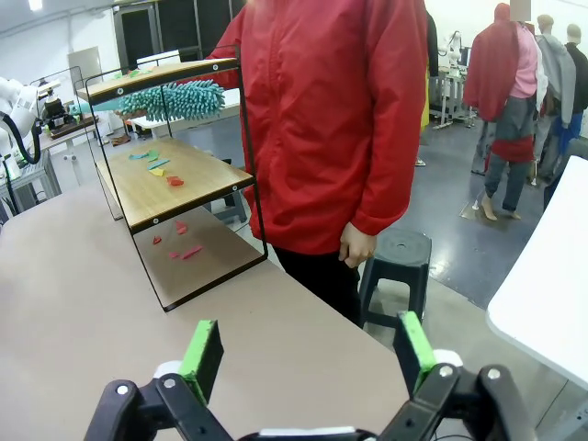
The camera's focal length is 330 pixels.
Between the spot at pixel (555, 291) and the spot at pixel (476, 234), which is at greater depth? Format: JSON
=> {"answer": "spot at pixel (476, 234)"}
how far is it the spot at pixel (381, 249) to the spot at pixel (450, 114)
Give it in meters. Format: JSON
=> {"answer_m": 3.87}
Work out how far the spot at pixel (476, 234) is from the spot at pixel (218, 385). Give it in meters. Format: JSON
=> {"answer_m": 2.10}
